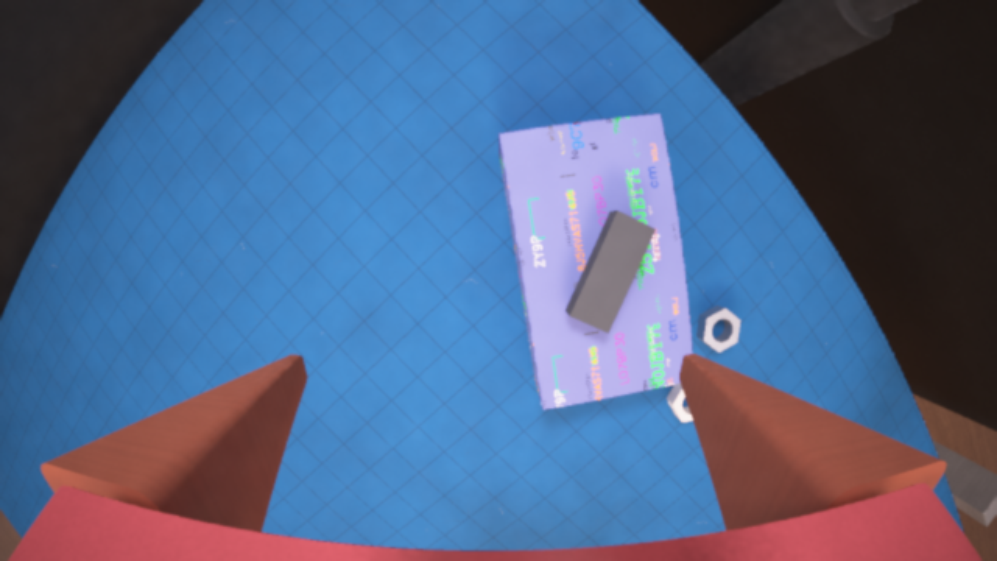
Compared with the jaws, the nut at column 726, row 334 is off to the right.
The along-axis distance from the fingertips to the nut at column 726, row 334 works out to 243 millimetres.
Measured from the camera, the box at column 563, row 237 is 315 millimetres away.
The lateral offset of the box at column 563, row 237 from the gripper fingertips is 45 millimetres right.
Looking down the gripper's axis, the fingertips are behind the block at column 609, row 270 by 183 millimetres.
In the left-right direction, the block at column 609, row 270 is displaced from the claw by 71 millimetres right.
